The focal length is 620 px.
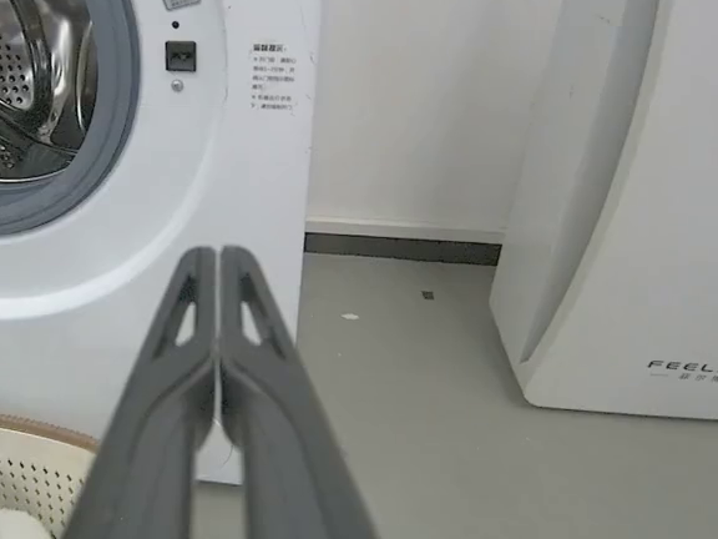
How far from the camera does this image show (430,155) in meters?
1.009

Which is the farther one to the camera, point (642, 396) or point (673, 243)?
point (642, 396)

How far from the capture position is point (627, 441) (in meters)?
0.846

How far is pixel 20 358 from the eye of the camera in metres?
0.546

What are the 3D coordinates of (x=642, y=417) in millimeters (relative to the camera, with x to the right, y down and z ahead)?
(347, 183, 882)

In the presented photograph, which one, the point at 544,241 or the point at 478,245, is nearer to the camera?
the point at 544,241

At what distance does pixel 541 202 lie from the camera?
806 millimetres

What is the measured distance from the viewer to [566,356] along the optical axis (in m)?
0.803

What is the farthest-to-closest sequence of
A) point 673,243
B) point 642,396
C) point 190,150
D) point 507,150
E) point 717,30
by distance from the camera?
point 507,150
point 642,396
point 673,243
point 717,30
point 190,150

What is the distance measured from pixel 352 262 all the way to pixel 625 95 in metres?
0.550

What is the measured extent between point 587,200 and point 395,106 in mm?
349

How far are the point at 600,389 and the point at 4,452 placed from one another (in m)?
0.690

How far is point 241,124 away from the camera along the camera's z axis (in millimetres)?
432

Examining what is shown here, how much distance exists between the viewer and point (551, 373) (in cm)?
82.2

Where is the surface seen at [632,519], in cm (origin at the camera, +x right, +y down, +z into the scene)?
(28.5, 26.6, 75.2)

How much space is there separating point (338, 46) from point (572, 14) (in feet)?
1.052

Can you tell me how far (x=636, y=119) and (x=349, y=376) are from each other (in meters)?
0.458

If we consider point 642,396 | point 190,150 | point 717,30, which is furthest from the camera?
point 642,396

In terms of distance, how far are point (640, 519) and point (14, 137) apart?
911 mm

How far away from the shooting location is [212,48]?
41.5 centimetres

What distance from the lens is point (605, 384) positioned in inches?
32.84

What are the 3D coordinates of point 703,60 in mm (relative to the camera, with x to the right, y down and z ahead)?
(292, -182, 595)

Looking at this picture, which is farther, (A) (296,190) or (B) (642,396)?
(B) (642,396)
